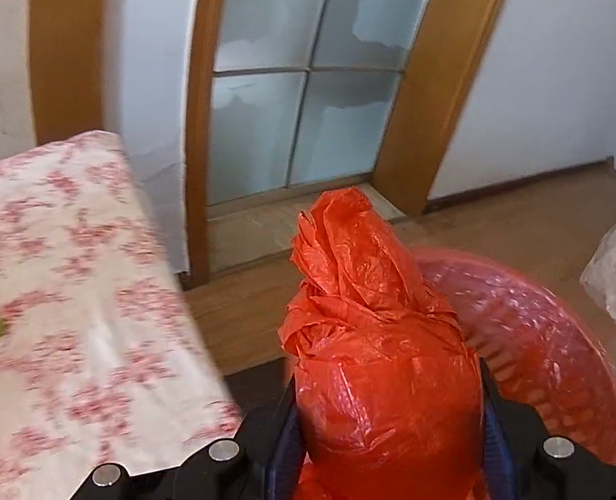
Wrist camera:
Find the depth of the point at 269,272.
(a) 2.91 m
(b) 12.52 m
(c) 6.04 m
(d) 1.40 m
-> d
Who's farther from the camera here, the point at 479,328 or the point at 257,236?
(a) the point at 257,236
(b) the point at 479,328
-> a
How distant is the point at 515,292 from the point at 349,12?
(a) 0.65 m
(b) 1.26 m
(c) 0.34 m
(d) 2.42 m
-> b
From the camera, how far is the point at 424,498?
(a) 0.09 m
(b) 0.17 m
(c) 0.04 m
-> a
What distance separates the point at 349,68 from the camera?
(a) 2.66 m
(b) 1.44 m
-> b
Does the gap between the lens and the point at 515,292 exceed 0.8 m?
(a) No
(b) Yes
-> a
I'd like the distance from the camera to the point at 349,12.
(a) 1.26 m
(b) 2.07 m
-> a
